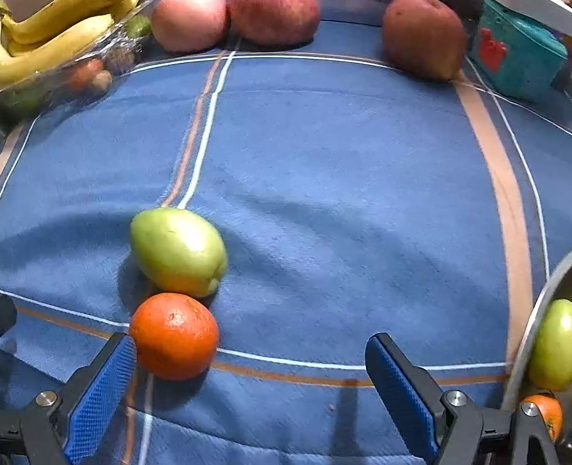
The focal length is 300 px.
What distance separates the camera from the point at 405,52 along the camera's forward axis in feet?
0.633

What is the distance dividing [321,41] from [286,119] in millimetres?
116

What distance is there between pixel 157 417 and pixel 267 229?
0.111 meters

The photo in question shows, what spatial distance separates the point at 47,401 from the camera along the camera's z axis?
0.174ft

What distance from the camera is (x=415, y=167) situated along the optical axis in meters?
0.167

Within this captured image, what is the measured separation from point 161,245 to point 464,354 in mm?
156

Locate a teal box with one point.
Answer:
[519, 50]

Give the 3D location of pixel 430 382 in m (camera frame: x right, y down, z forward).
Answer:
(0.047, 0.045, 0.078)

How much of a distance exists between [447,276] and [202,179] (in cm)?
14.7

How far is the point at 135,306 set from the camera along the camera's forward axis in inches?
5.42

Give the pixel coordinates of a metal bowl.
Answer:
(543, 304)

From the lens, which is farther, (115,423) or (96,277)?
(96,277)

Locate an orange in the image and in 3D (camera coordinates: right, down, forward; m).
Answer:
[174, 336], at (-0.041, 0.039, 0.103)

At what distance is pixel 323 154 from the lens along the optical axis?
0.172 meters

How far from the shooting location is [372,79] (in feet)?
0.668

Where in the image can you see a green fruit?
[556, 345]

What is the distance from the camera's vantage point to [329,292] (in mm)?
140

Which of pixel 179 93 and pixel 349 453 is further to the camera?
pixel 179 93

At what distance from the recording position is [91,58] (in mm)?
173

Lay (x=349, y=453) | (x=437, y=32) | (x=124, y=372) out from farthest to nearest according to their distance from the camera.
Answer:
1. (x=437, y=32)
2. (x=349, y=453)
3. (x=124, y=372)

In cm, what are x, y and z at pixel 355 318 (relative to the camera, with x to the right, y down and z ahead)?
(3.4, 4.0, 13.5)
